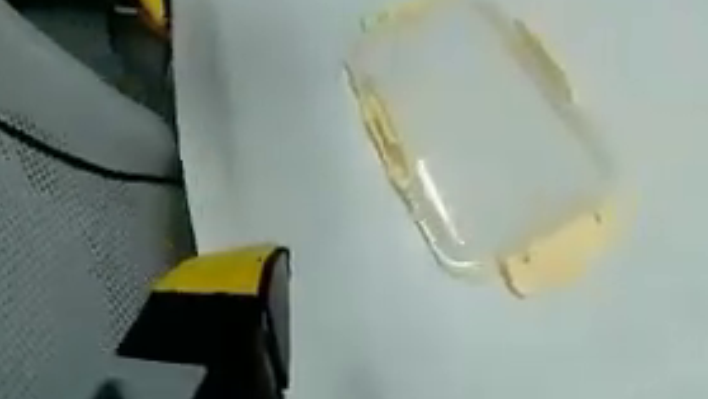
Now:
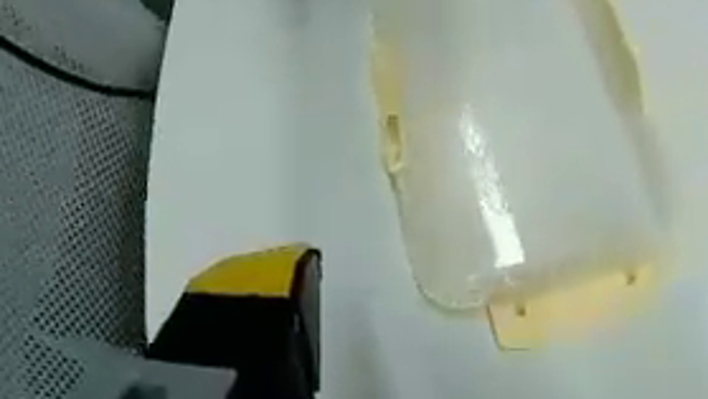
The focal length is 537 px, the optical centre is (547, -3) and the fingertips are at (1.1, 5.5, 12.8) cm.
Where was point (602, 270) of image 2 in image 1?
[574, 216]
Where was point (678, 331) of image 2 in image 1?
[652, 252]
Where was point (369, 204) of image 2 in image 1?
[387, 215]
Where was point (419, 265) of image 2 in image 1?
[437, 248]
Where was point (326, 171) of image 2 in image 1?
[345, 197]
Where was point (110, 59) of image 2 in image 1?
[139, 155]
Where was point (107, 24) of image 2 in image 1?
[127, 127]
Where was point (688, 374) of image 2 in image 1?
[666, 279]
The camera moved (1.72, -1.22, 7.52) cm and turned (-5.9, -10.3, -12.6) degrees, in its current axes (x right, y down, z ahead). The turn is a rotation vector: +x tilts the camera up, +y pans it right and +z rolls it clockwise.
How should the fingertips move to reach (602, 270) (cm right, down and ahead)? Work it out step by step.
In image 1: (574, 216)
Lens distortion: large, but it has little effect on this depth
With the camera's turn undone = (574, 216) rotated by (5.9, 10.3, 12.6) degrees = (627, 168)
Shift in y = 168 − 270 = -102 px
Pixels from centre = 168 − (-3) = 171 px
Depth = (focal length × move down − pixels from centre × move ahead) ÷ shift = (537 × (-1.22) − 171 × 7.52) ÷ (-102) = (-655.14 − 1285.92) ÷ (-102) = -1941.06 ÷ (-102) = 19.0 cm
Right of the camera ≈ 2.1 cm
Down from the camera ≈ 10.7 cm
From the fingertips = (right, down, depth) − fingertips = (2.1, 10.7, 19.0) − (1.1, 5.5, 12.8) = (1.0, 5.2, 6.2) cm
Between the fingers? no
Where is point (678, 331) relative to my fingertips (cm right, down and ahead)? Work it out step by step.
In image 1: (652, 252)
Lens distortion: too large to triangulate
Depth by eye ≈ 17.0 cm
Right of the camera ≈ 5.0 cm
Down from the camera ≈ 12.6 cm
From the fingertips = (right, down, depth) − fingertips = (5.0, 12.6, 17.0) − (1.1, 5.5, 12.8) = (3.9, 7.1, 4.2) cm
Between the fingers? no
